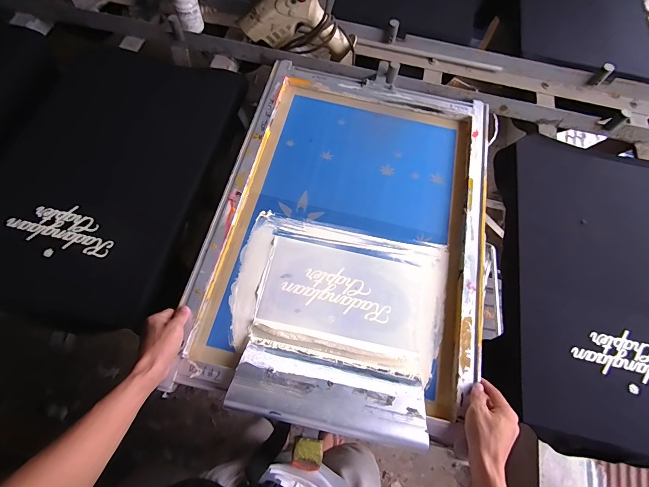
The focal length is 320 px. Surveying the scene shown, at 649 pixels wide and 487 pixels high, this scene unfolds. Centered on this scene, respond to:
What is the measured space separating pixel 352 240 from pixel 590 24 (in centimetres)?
111.7

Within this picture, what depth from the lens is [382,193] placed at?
694 mm

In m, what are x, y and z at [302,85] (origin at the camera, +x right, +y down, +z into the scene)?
(-0.055, -0.396, 0.794)

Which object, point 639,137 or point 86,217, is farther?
point 639,137

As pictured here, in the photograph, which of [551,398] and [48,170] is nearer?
[551,398]

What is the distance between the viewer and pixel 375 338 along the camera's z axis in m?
0.579

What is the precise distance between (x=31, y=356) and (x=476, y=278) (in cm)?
168.7

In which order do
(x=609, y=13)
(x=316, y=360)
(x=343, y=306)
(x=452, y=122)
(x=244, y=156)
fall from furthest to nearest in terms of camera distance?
(x=609, y=13) > (x=452, y=122) > (x=244, y=156) > (x=343, y=306) > (x=316, y=360)

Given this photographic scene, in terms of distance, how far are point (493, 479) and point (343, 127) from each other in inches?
27.60

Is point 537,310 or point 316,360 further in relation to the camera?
point 537,310

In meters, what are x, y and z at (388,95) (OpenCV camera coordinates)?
(0.157, -0.365, 0.780)

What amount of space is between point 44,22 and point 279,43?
0.705m

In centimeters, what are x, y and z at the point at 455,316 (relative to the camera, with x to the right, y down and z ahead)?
(24.6, 13.6, 59.2)

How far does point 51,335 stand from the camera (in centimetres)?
135.5

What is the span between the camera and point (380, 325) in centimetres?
58.9

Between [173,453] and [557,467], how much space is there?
1.414 metres

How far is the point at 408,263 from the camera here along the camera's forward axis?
2.082 feet

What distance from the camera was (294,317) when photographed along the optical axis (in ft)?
1.926

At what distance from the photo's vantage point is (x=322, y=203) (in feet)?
2.218

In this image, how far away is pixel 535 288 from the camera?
0.622 metres

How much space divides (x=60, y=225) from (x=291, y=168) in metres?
0.477

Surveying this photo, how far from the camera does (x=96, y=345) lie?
1.363 meters

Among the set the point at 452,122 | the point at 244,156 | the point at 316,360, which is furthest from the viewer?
the point at 452,122
